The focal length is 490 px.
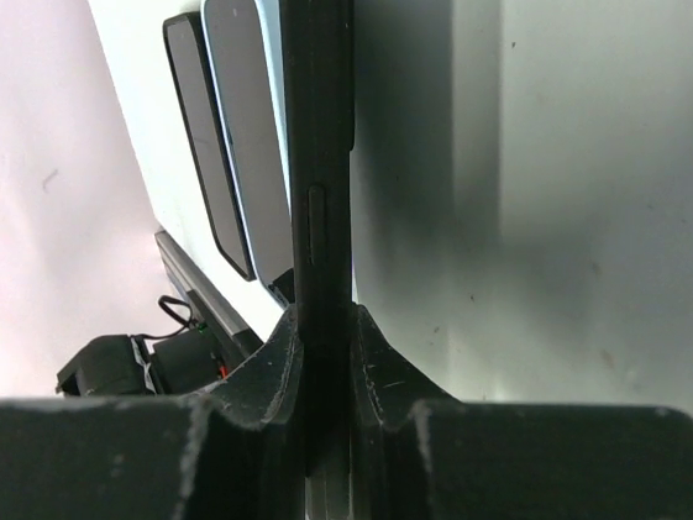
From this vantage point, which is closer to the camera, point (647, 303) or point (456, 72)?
point (647, 303)

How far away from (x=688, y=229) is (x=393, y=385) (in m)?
0.057

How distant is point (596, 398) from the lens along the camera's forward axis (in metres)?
0.112

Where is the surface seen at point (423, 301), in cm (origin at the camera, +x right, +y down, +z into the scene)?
(2.5, 1.4, 16.1)

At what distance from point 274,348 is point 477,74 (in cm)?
7.6

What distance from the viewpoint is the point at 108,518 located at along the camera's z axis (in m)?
0.029

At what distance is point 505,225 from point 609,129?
0.115 feet

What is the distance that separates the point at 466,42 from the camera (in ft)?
0.360

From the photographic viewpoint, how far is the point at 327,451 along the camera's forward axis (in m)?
0.115

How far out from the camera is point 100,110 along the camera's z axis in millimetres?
667

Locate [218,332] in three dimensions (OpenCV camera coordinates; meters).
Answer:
(-0.131, 0.074, 0.490)

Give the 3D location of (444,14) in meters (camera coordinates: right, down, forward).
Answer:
(0.023, -0.057, 0.113)

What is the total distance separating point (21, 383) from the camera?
72.9cm

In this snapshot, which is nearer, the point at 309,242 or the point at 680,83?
the point at 680,83

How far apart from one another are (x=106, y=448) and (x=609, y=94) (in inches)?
3.67

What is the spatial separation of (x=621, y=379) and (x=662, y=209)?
0.130 ft

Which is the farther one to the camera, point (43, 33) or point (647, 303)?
point (43, 33)

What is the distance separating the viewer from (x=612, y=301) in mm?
100

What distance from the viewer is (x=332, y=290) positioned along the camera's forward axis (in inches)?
4.16

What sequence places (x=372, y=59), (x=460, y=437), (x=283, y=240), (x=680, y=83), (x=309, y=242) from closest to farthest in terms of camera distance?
(x=460, y=437) → (x=680, y=83) → (x=309, y=242) → (x=372, y=59) → (x=283, y=240)

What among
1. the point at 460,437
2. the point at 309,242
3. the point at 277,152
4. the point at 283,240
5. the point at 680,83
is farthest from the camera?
the point at 283,240

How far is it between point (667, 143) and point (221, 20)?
0.181 meters

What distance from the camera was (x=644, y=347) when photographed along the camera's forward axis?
9.7 centimetres
